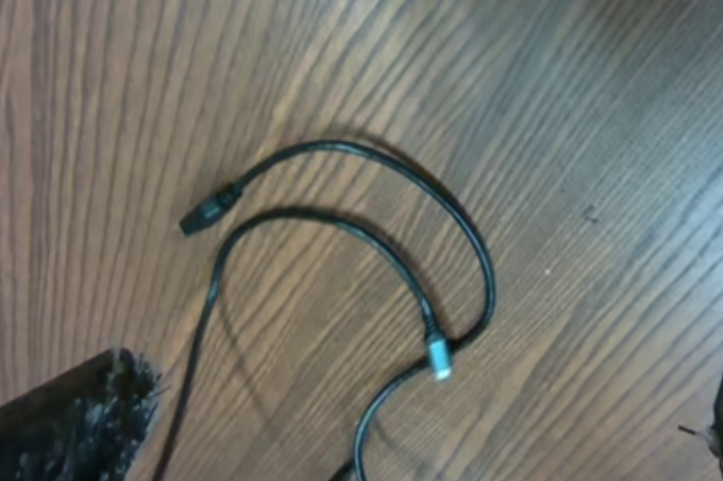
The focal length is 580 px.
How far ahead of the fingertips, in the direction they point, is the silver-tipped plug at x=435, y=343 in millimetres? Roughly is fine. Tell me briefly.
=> Around 158 mm forward.
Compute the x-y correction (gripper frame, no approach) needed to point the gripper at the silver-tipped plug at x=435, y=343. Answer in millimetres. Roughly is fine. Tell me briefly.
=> Move 3 mm left and 129 mm down.
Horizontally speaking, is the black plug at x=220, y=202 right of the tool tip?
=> no
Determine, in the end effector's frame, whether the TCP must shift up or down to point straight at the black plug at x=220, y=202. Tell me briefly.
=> Move down.
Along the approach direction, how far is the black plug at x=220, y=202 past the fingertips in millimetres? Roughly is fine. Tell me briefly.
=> Estimated 175 mm.
